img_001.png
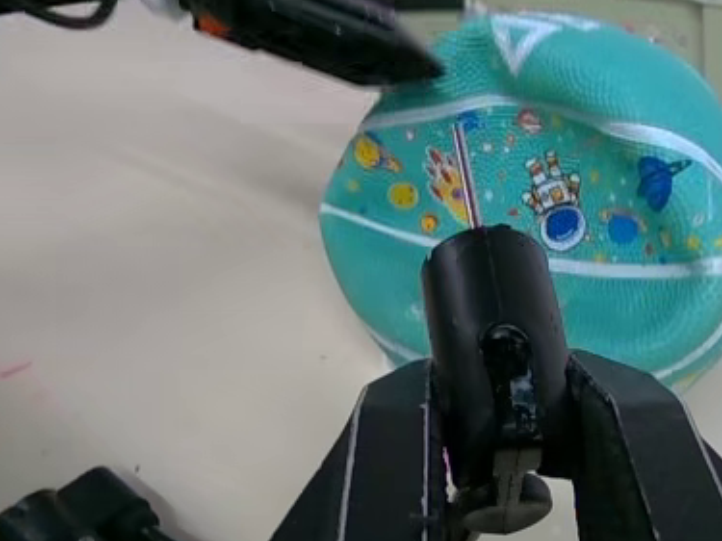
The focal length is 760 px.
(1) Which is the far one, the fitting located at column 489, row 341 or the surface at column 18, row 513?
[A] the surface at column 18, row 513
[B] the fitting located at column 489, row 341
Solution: [A]
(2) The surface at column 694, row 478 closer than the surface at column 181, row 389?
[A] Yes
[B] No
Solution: [A]
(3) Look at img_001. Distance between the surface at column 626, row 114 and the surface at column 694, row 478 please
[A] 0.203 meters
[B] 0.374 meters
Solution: [A]
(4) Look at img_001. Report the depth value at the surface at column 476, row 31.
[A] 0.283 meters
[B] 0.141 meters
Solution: [A]
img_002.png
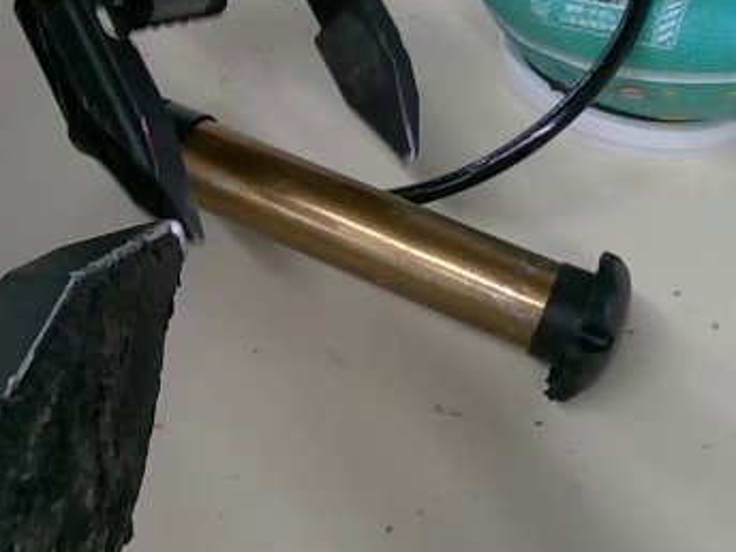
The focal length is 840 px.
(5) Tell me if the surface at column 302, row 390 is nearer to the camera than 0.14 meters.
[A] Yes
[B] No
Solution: [B]
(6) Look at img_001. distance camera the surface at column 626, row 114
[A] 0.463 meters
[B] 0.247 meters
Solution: [B]
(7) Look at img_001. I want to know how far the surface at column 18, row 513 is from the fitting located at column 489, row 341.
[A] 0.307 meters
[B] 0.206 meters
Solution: [B]
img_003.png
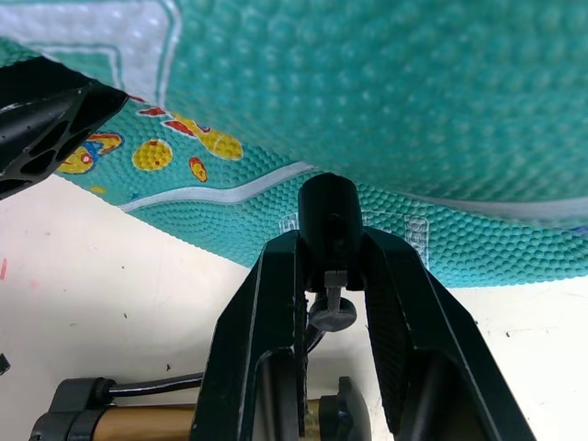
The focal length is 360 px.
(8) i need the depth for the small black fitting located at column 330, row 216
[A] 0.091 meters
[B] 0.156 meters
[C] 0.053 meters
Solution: [A]
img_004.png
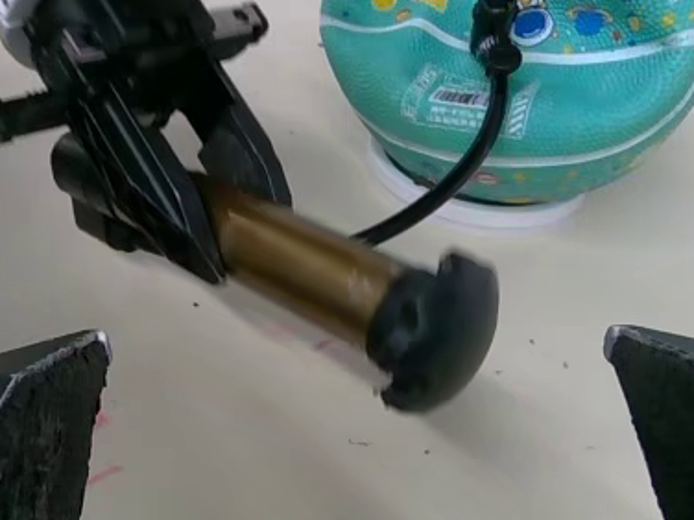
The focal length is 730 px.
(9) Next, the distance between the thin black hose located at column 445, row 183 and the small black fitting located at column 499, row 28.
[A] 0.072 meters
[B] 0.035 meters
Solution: [A]
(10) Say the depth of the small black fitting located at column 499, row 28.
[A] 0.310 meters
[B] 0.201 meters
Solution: [A]
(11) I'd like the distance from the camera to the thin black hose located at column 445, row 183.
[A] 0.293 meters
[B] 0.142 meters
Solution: [A]
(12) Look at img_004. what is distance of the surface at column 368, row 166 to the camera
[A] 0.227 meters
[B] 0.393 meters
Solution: [B]
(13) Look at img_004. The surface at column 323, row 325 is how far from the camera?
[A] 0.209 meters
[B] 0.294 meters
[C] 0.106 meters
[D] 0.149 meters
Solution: [A]
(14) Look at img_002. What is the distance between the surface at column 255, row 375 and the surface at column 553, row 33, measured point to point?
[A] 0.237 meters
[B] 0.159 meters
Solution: [B]
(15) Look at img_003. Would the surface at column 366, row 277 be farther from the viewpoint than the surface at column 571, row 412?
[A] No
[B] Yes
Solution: [A]
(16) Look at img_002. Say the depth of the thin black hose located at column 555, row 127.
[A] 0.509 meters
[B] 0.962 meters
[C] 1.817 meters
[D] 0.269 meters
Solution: [D]
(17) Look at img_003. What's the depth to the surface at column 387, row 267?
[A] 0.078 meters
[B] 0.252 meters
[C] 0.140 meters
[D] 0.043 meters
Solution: [A]
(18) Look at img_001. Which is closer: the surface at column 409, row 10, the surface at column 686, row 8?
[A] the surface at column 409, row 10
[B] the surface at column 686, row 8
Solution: [A]
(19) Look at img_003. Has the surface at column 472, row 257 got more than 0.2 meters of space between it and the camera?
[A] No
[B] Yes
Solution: [A]
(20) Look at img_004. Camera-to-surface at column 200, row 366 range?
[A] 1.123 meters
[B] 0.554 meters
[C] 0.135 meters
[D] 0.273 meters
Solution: [D]
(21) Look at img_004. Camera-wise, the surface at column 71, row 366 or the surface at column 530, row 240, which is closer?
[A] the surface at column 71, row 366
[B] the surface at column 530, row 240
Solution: [A]
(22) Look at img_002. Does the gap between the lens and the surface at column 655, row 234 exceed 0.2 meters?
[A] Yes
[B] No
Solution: [A]
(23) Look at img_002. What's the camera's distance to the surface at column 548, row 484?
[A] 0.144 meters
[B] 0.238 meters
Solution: [B]
